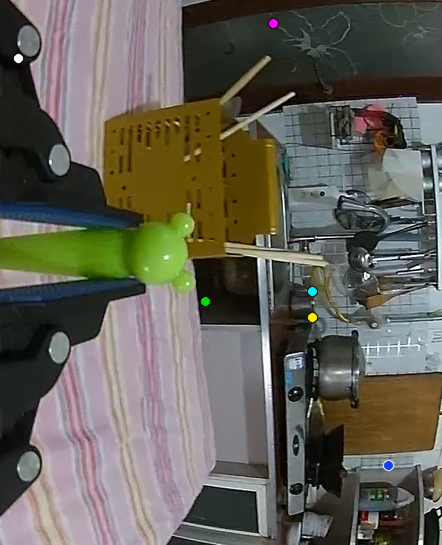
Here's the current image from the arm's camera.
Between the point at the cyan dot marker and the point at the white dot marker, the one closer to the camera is the point at the white dot marker.
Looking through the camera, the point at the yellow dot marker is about 162 centimetres away.
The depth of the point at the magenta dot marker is 157 centimetres.
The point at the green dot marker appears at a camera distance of 136 centimetres.
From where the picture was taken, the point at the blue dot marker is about 169 centimetres away.
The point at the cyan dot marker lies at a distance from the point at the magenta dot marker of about 126 centimetres.
